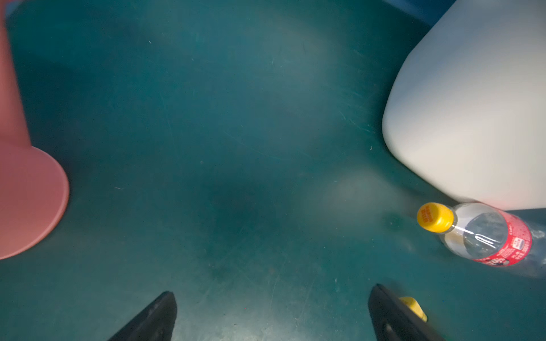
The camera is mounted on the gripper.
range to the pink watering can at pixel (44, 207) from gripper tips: 19 centimeters.
